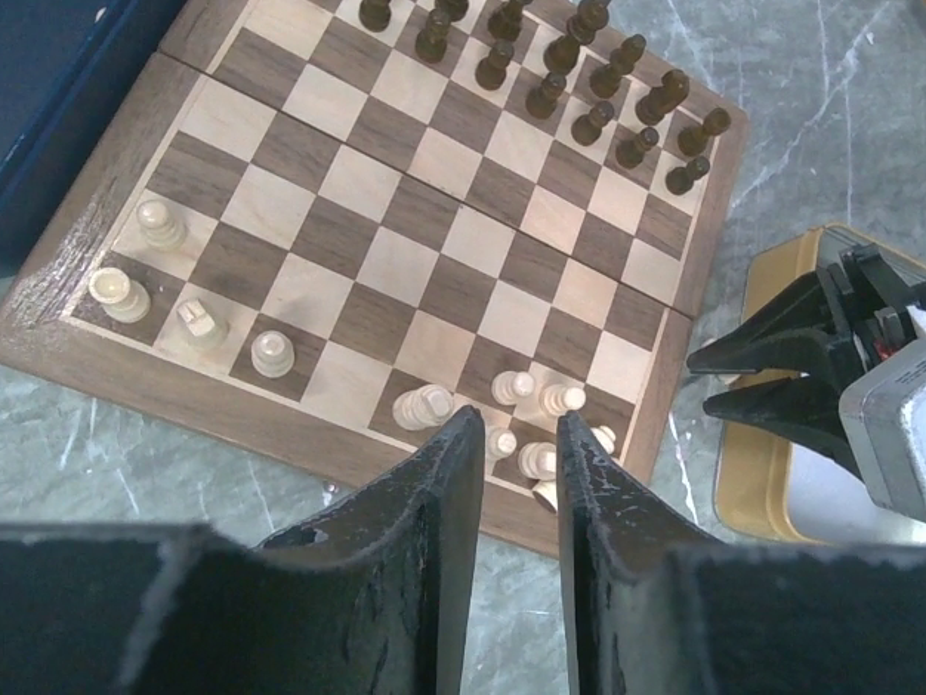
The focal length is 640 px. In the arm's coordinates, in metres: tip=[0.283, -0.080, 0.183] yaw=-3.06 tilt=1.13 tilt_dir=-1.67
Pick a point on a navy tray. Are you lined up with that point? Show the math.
Navy tray: at (31, 62)
Spot straight below the gripper: (407, 446)
Offset right in the image ≈ -0.150 m
Offset up in the image ≈ 0.131 m
Image right, in the arm's axes = (cos(yaw), sin(yaw)) = (cos(-3.06), sin(-3.06)) = (-0.997, -0.082)
Image up, in the arm's axes = (-sin(yaw), cos(yaw)) = (0.082, -0.997)
Move = offset right × image right + offset up × image up = -0.150 × (-0.997, -0.082) + 0.131 × (0.082, -0.997) = (0.160, -0.118) m
Target = tip + move = (0.283, -0.080) + (0.160, -0.118) = (0.443, -0.198) m
Length of the move = √(0.160² + (-0.118)²) = 0.199 m
Lined up (within 0.02 m)? 0.199 ≥ 0.02, so no
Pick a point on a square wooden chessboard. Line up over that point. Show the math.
Square wooden chessboard: at (444, 243)
Spot straight below the gripper: (407, 446)
Offset right in the image ≈ 0.011 m
Offset up in the image ≈ 0.097 m
Image right, in the arm's axes = (cos(yaw), sin(yaw)) = (cos(-3.06), sin(-3.06)) = (-0.997, -0.082)
Image up, in the arm's axes = (-sin(yaw), cos(yaw)) = (0.082, -0.997)
Move = offset right × image right + offset up × image up = 0.011 × (-0.997, -0.082) + 0.097 × (0.082, -0.997) = (-0.003, -0.098) m
Target = tip + move = (0.283, -0.080) + (-0.003, -0.098) = (0.280, -0.178) m
Length of the move = √((-0.003)² + (-0.098)²) = 0.098 m
Lined up before moving (within 0.02 m)? 0.098 ≥ 0.02, so no
